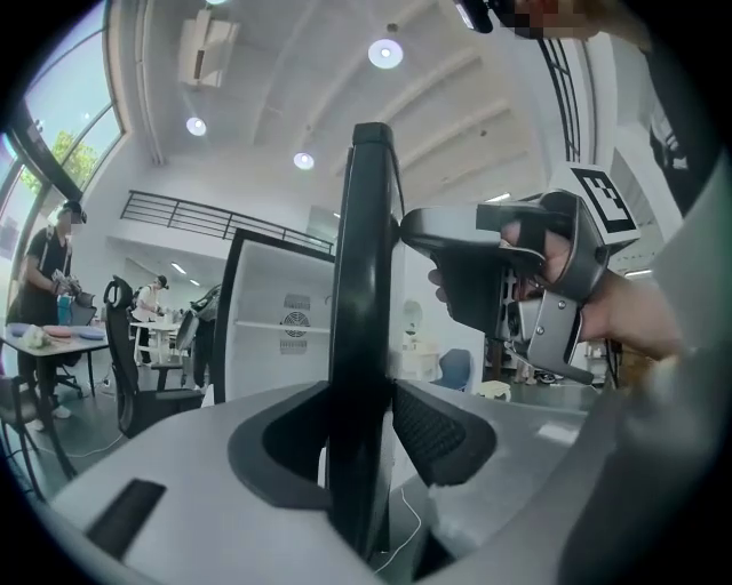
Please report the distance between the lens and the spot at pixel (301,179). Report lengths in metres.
4.64 m
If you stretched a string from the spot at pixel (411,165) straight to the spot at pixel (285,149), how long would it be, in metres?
3.86 m
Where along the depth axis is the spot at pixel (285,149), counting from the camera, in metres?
4.03 m
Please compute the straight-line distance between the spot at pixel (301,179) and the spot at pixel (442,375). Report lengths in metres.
6.11 m
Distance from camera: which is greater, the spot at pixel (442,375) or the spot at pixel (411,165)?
the spot at pixel (411,165)
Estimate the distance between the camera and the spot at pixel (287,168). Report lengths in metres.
4.35 m
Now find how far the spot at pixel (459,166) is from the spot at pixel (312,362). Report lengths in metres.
6.28 m
